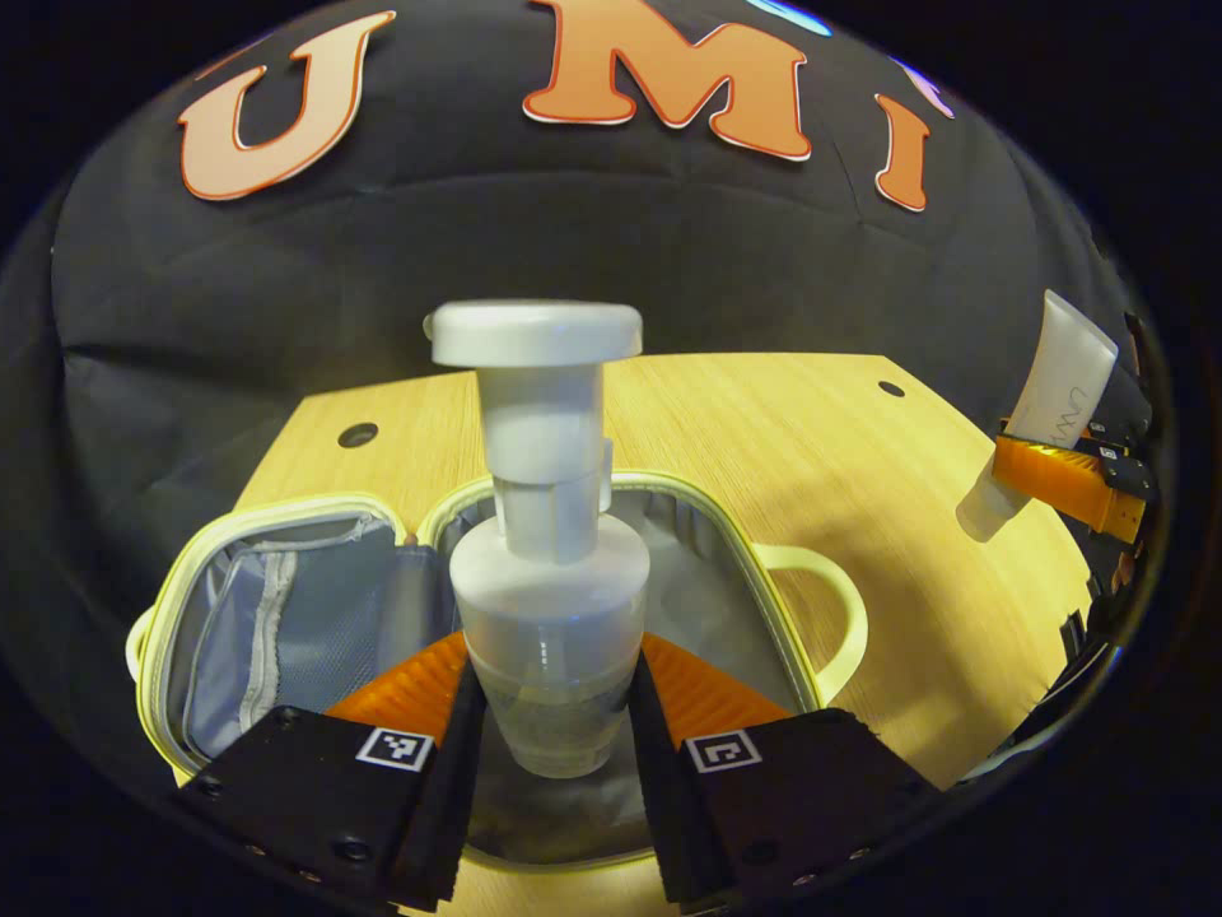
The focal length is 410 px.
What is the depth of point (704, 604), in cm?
25.8
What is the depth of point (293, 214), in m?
0.327
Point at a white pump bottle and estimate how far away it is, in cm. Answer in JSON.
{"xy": [550, 562], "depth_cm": 8.7}
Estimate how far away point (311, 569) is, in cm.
26.5
